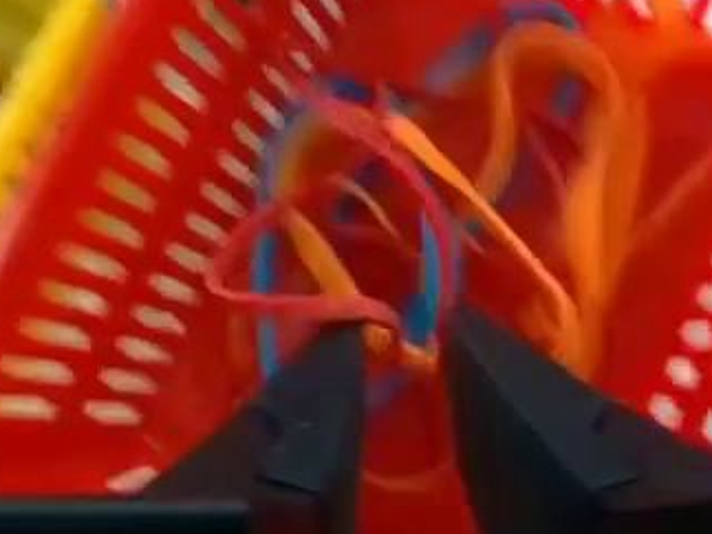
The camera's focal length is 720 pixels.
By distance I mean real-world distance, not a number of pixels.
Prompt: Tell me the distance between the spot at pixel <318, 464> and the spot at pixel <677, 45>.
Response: 114 millimeters.

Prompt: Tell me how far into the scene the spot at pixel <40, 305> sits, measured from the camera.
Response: 120 millimeters.

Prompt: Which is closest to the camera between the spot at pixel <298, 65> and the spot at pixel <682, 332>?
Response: The spot at pixel <682, 332>.

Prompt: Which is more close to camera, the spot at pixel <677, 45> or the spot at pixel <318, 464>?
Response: The spot at pixel <318, 464>.

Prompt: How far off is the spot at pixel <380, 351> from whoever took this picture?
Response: 124 millimeters.

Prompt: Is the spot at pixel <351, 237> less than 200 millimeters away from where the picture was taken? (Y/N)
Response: Y.

